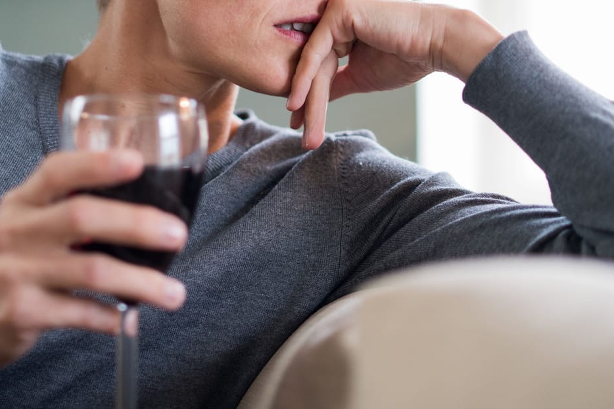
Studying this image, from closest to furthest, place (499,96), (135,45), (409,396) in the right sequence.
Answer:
(409,396), (499,96), (135,45)

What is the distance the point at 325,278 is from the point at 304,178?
118 millimetres

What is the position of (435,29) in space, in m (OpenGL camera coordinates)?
(0.14, 0.19, -1.17)

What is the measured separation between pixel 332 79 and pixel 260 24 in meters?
0.15

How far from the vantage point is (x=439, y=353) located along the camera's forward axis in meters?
0.57

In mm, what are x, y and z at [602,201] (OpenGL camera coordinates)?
(267, 4, -974)

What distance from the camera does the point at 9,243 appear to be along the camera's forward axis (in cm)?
65

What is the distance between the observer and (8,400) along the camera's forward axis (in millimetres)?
1046

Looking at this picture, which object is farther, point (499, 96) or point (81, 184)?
point (499, 96)

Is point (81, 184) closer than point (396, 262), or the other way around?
point (81, 184)

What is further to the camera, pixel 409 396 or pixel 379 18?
pixel 379 18

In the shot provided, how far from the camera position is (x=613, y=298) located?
1.80ft

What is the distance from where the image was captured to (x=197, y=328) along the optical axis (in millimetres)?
1109

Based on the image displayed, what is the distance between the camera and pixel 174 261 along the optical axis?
1.13 m

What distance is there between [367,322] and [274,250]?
0.54m

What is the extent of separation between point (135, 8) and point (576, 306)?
857mm

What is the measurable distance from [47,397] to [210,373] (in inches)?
6.6

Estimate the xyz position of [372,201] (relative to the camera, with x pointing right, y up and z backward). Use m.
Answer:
(0.07, 0.00, -1.22)

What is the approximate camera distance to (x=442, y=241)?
111 cm

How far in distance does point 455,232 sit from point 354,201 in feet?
0.51

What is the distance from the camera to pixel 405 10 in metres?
1.19

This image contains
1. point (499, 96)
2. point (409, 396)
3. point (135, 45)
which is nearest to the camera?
point (409, 396)

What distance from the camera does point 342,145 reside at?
126 cm
